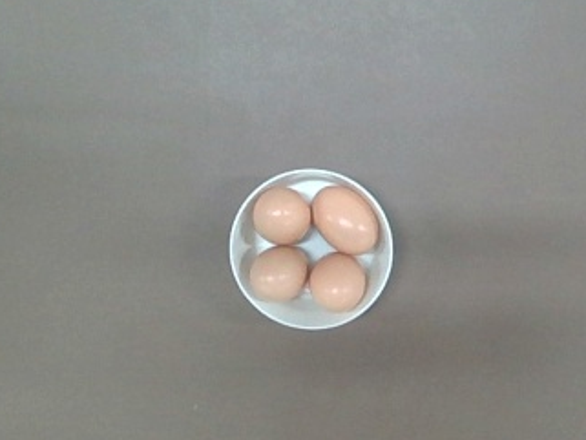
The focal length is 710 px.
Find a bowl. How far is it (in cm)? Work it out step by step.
Position in the image: (302, 311)
Opposite edges: (230, 249), (391, 249)
Span in pixels = 391 − 230 = 161 px
Actual span ≈ 12.0 cm
Depth = focal length × actual span ÷ span in pixels = 710 × 12.0 ÷ 161 = 52.9 cm
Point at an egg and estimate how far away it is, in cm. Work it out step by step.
Position in the image: (342, 214)
Opposite edges: (318, 193), (372, 247)
Span in pixels = √((372 − 318)² + (247 − 193)²) = 76 px
Actual span ≈ 5.6 cm
Depth = focal length × actual span ÷ span in pixels = 710 × 5.6 ÷ 76 = 52.3 cm
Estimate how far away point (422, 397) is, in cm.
57.9
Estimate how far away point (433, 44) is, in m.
0.537
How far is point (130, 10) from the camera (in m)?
0.536
